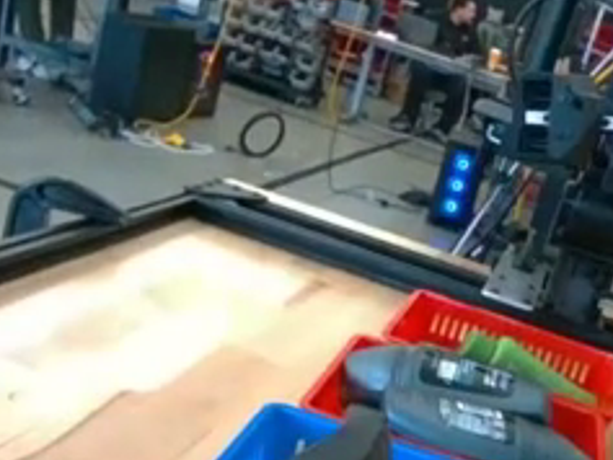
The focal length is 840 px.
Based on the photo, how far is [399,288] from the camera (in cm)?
58.2

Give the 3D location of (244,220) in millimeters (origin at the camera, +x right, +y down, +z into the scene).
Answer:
(-41, -5, 630)

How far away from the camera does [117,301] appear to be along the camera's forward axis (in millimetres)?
489

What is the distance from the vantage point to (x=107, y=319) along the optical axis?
1.540ft

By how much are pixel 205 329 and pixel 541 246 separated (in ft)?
0.777

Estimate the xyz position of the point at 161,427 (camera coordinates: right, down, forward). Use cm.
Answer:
(-6.2, 8.8, 38.7)

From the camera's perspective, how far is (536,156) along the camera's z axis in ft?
1.644

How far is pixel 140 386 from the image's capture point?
1.361ft

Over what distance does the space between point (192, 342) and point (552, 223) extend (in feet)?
0.822

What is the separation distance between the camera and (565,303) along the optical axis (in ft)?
1.838

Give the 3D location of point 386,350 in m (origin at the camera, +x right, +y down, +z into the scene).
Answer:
(0.038, 0.056, 0.391)

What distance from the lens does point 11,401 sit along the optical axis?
0.386 metres

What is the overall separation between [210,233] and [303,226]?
0.074 m

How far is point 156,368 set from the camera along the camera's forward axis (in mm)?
432

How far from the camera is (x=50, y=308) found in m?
0.467
